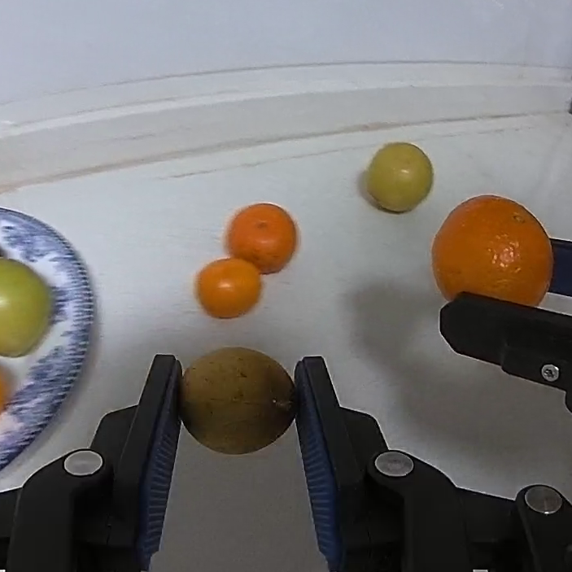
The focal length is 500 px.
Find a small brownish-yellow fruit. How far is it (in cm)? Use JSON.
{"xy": [236, 397], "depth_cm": 10.2}
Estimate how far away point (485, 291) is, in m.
0.14
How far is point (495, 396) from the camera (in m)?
0.23
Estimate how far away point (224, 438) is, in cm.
10.3
